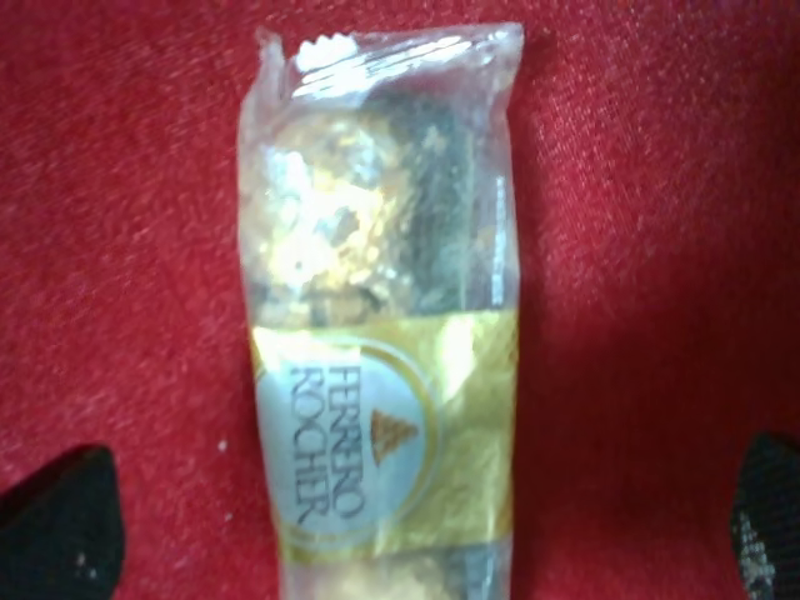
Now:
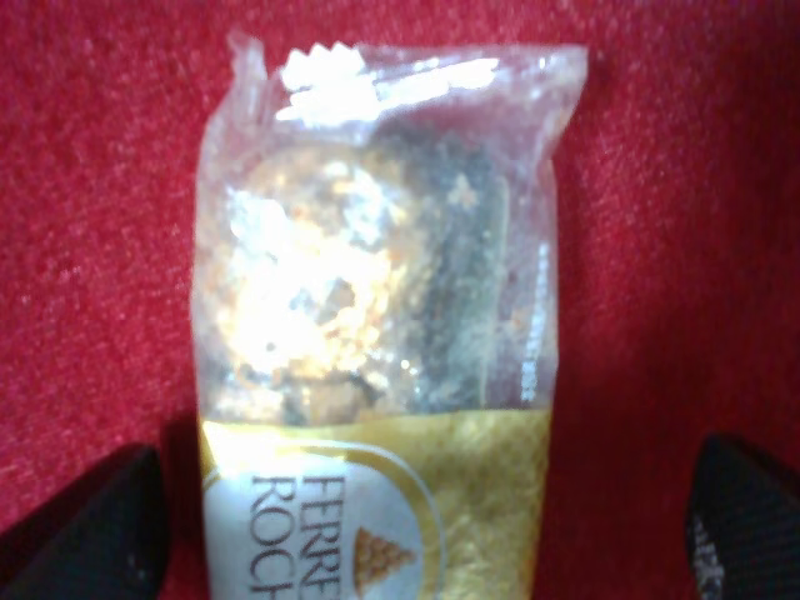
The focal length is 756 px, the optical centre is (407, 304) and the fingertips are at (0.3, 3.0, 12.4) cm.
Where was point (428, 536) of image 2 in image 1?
[427, 414]
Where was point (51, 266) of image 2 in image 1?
[126, 229]
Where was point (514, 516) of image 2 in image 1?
[493, 396]
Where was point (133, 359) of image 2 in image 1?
[192, 301]
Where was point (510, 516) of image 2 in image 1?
[490, 396]
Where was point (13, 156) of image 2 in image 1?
[92, 142]
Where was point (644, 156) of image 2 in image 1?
[587, 111]
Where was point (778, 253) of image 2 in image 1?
[704, 182]
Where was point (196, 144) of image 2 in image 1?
[233, 123]
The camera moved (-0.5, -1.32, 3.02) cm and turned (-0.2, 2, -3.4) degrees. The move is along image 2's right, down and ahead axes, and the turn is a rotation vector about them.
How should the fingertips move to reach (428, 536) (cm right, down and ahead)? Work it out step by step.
Match in image 1: (427, 414)
Lens distortion: small
With the camera's turn undone = (427, 414) rotated by (0.2, -2, 3.4) degrees = (394, 411)
Disparity in y = 411 - 536 = -125 px
Pixels from centre = 411 - 304 = 107 px
Depth = (focal length · move down - pixels from centre · move ahead) / disparity = (756 · (-1.32) - 107 · 3.02) / (-125) = (-997.92 - 323.14) / (-125) = -1321.06 / (-125) = 10.6 cm
Right of the camera = (x - centre x) · depth / focal length = (428 - 407) · 10.6 / 756 = 0.3 cm
Down from the camera = (y - centre y) · depth / focal length = (536 - 304) · 10.6 / 756 = 3.3 cm
Offset = (right, down, depth) - fingertips = (0.3, 3.3, 10.6) - (0.3, 3.0, 12.4) = (0.0, 0.3, -1.8) cm
Between the fingers? yes
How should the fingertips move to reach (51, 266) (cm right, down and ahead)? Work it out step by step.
Match in image 1: (126, 229)
Lens distortion: small
With the camera's turn undone = (126, 229) rotated by (0.2, -2, 3.4) degrees = (101, 208)
Disparity in y = 208 - 266 = -58 px
Pixels from centre = 208 - 304 = -96 px
Depth = (focal length · move down - pixels from centre · move ahead) / disparity = (756 · (-1.32) - (-96) · 3.02) / (-58) = (-997.92 - (-289.92)) / (-58) = -708 / (-58) = 12.2 cm
Right of the camera = (x - centre x) · depth / focal length = (51 - 407) · 12.2 / 756 = -5.7 cm
Down from the camera = (y - centre y) · depth / focal length = (266 - 304) · 12.2 / 756 = -0.6 cm
Offset = (right, down, depth) - fingertips = (-5.7, -0.6, 12.2) - (0.3, 3.0, 12.4) = (-6.0, -3.6, -0.2) cm
Between the fingers? no
